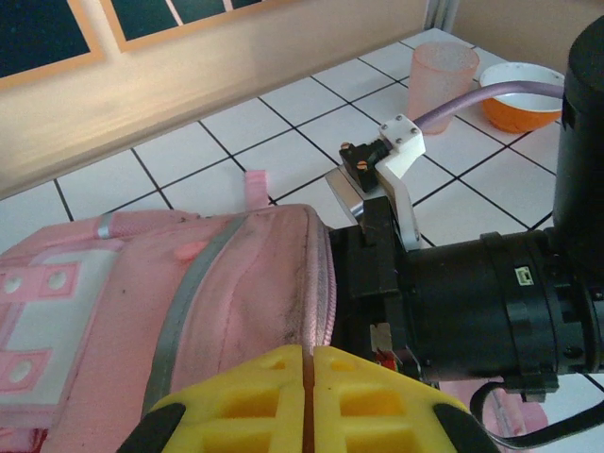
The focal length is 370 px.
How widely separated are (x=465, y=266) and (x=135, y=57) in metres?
0.480

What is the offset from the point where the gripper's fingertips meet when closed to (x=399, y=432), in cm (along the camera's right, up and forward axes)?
(1.4, 0.2, -3.5)

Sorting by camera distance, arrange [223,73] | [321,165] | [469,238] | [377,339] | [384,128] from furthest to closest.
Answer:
1. [223,73]
2. [321,165]
3. [469,238]
4. [384,128]
5. [377,339]

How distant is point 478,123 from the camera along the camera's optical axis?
515mm

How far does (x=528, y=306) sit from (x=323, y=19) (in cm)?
59.3

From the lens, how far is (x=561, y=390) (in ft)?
0.969

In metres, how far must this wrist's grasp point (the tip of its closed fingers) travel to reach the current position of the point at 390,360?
0.047

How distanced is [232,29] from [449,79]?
0.990 ft

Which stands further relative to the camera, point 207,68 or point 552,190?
point 207,68

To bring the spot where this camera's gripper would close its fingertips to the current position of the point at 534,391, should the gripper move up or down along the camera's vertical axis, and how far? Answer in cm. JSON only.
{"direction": "down", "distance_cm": 2.6}

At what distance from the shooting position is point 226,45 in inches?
20.71

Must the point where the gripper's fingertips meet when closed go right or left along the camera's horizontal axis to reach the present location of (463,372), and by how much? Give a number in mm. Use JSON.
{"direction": "right", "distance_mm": 61}

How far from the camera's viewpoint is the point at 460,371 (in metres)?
0.142

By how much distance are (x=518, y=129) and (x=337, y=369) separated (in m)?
0.516

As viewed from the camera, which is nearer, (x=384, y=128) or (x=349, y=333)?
(x=349, y=333)

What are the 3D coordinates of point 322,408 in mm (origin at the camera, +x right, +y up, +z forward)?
(4, -31, 64)

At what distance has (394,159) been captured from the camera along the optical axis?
0.192 m

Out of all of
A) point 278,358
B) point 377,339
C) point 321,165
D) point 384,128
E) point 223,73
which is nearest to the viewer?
point 278,358

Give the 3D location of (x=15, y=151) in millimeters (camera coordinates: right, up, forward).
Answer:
(-346, 94, 449)

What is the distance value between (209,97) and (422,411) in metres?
0.565

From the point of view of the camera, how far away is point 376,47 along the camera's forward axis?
0.689m

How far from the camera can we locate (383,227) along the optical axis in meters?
0.142

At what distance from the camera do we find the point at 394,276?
12.8cm

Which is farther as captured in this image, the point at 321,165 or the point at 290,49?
the point at 290,49

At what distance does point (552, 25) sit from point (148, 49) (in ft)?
2.029

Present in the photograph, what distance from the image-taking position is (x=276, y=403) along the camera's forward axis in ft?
0.229

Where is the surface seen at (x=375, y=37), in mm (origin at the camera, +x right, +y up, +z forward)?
(137, 351, 681)
